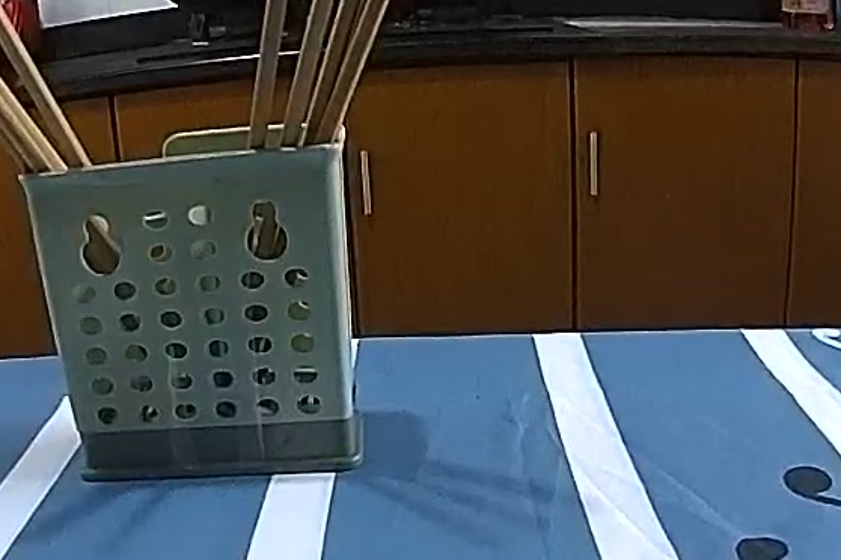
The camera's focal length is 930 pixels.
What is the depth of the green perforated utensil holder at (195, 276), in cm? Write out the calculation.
Actual span ≈ 12.7 cm
Edge pixels: (52, 315), (347, 295)
Span in pixels = √((347 − 52)² + (315 − 295)²) = 296 px
Distance = focal length × actual span / span in pixels = 930 × 12.7 / 296 = 39.9 cm
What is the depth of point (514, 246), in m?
1.550
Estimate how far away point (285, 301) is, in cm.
37.7
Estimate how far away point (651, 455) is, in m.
0.404
